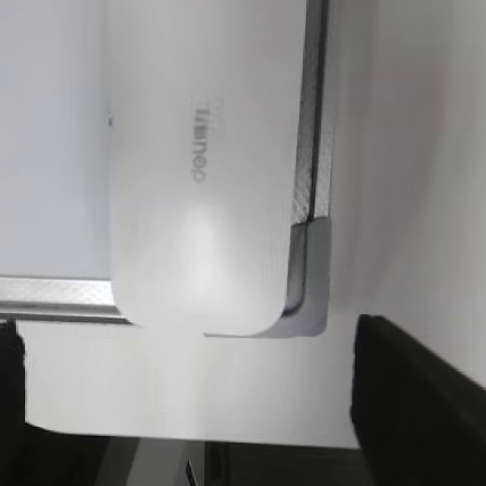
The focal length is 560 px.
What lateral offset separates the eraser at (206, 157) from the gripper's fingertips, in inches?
0.3 inches to the right.
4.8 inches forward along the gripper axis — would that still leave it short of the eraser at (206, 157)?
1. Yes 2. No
2
